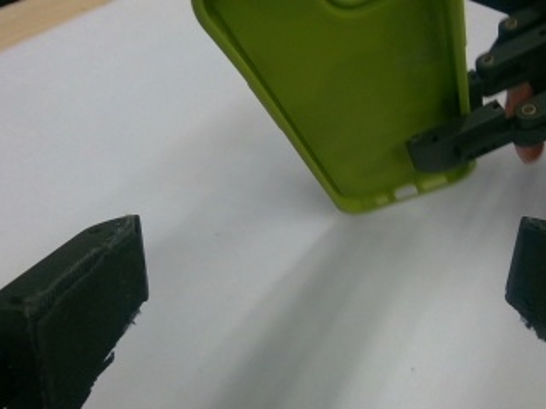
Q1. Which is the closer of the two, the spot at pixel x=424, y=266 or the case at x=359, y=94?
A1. case at x=359, y=94

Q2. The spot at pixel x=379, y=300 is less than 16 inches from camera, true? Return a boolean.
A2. true

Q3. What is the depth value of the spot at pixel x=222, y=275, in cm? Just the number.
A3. 20

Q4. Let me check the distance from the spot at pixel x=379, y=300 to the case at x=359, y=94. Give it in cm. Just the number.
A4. 11

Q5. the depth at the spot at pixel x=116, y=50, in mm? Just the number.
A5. 309

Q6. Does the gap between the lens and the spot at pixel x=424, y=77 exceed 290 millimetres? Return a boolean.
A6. false

